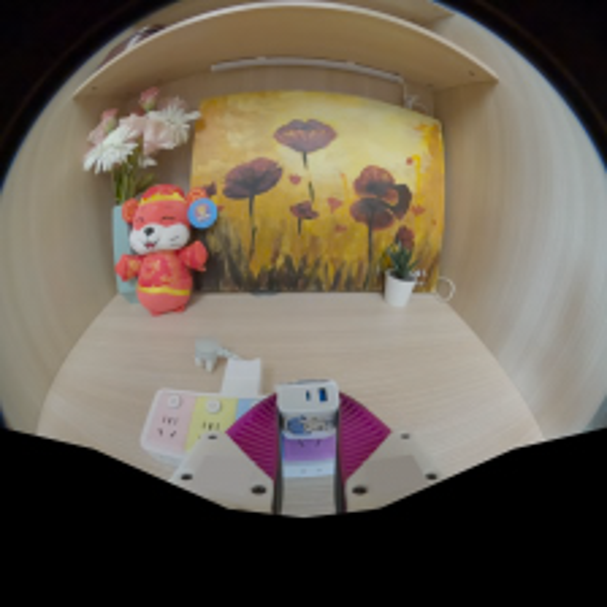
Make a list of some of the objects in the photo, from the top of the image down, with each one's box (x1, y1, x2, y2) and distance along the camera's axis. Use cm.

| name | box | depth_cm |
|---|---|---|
| yellow flower painting | [190, 92, 444, 293] | 38.1 |
| red plush toy | [114, 184, 209, 314] | 33.6 |
| blue vase | [111, 206, 138, 304] | 32.2 |
| small potted plant | [385, 228, 417, 306] | 41.6 |
| white power plug | [195, 339, 241, 371] | 25.9 |
| white power adapter | [276, 379, 339, 439] | 12.5 |
| colorful power strip | [141, 388, 263, 466] | 17.2 |

